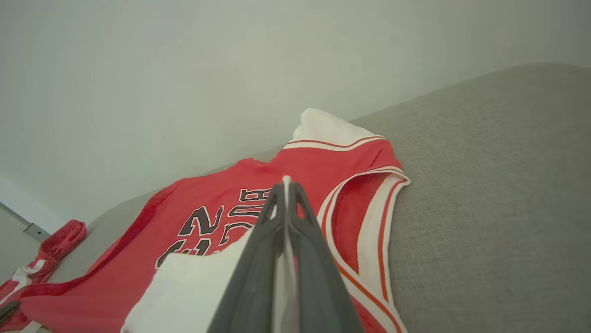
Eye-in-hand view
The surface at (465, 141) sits 9 in from the camera.
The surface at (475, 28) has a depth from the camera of 16 in.
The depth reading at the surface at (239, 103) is 21 in.
